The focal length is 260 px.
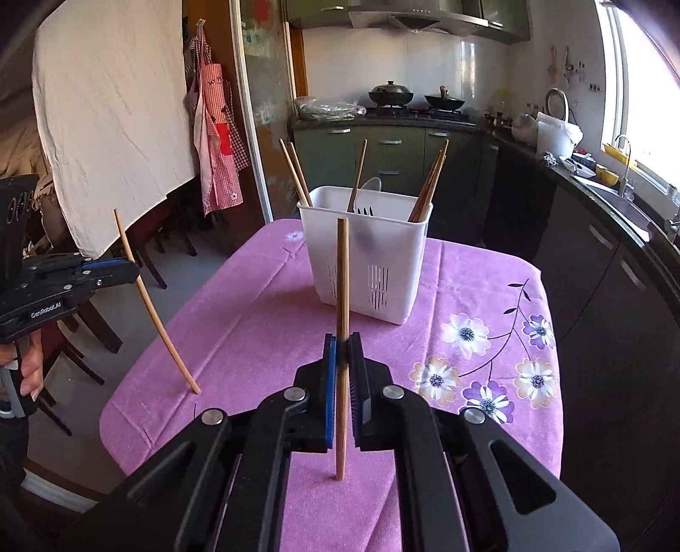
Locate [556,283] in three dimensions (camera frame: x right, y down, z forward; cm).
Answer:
(84.5, 1.1, 75.3)

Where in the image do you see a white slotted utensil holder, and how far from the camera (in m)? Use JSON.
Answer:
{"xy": [366, 259], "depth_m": 0.287}

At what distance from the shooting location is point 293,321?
1.183 ft

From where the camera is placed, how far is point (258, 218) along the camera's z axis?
1.363 m

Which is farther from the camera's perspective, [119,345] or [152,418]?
[119,345]

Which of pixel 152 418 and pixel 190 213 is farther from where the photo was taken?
pixel 190 213

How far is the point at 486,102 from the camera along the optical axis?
1.551 meters

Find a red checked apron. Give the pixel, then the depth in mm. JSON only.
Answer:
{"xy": [217, 140], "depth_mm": 1001}

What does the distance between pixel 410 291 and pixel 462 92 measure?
2.196 m

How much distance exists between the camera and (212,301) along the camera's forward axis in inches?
15.85

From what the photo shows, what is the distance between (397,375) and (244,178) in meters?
1.234

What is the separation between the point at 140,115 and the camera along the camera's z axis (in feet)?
2.146

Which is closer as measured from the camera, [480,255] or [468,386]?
[468,386]

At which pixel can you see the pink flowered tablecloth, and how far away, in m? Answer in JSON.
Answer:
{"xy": [264, 306], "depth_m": 0.386}

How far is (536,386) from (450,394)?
0.122 metres

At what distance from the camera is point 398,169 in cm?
163.2

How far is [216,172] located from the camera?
1.091 m

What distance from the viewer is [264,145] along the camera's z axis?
1.218m

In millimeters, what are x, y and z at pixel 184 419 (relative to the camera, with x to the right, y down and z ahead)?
(-188, 171, 247)

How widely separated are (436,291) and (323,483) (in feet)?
1.000
